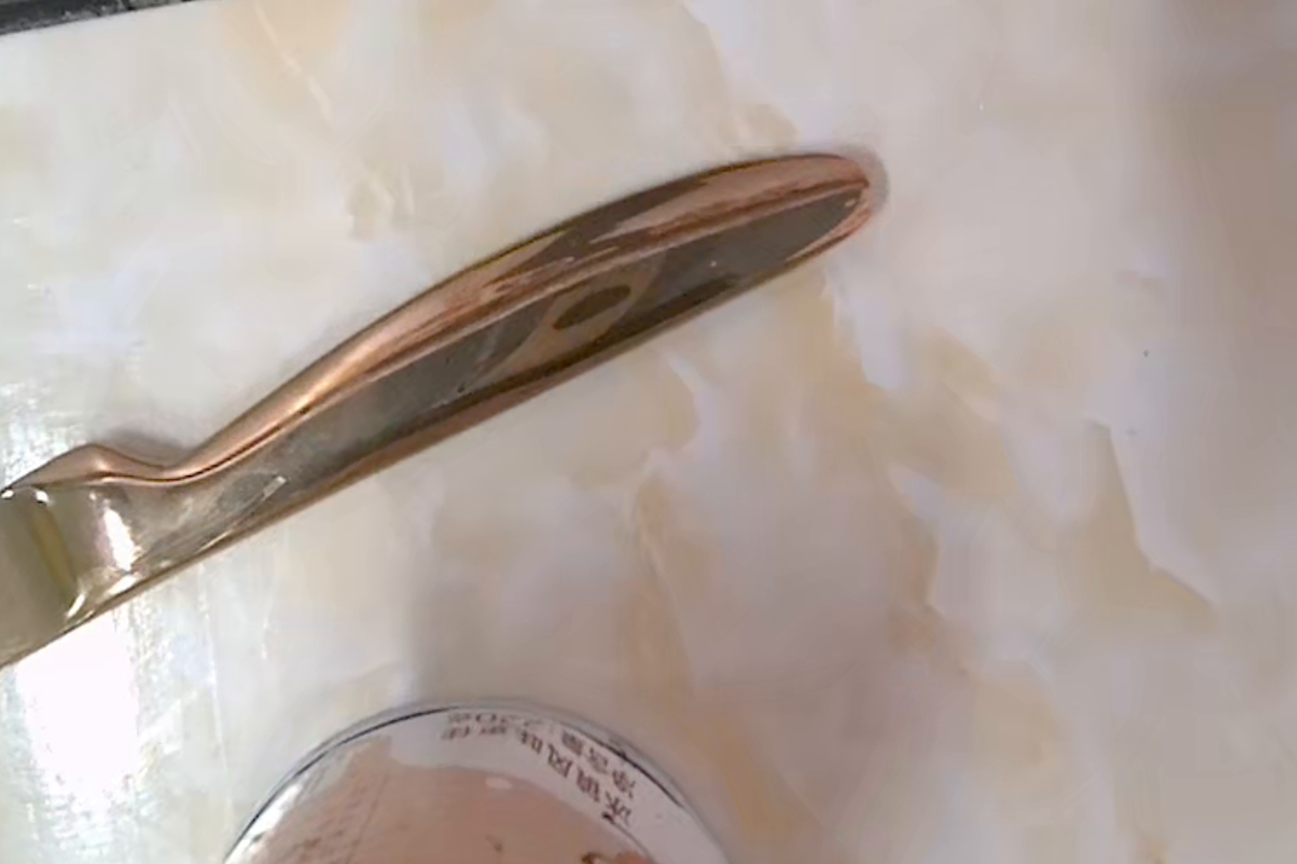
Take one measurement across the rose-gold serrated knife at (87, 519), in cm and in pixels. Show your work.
True size ~ 1.9 cm
Edges: (56, 458), (130, 600)
Apparent size = sqrt((130 - 56)**2 + (600 - 458)**2) = 160 px
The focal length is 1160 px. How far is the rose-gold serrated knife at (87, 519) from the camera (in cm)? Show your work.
Depth = focal length * true size / apparent size = 1160 * 1.9 / 160 = 13.8 cm
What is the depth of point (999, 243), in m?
0.152
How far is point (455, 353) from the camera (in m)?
0.147
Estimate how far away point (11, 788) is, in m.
0.153
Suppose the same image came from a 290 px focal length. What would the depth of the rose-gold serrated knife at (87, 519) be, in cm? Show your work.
Depth = focal length * true size / apparent size = 290 * 1.9 / 160 = 3.4 cm
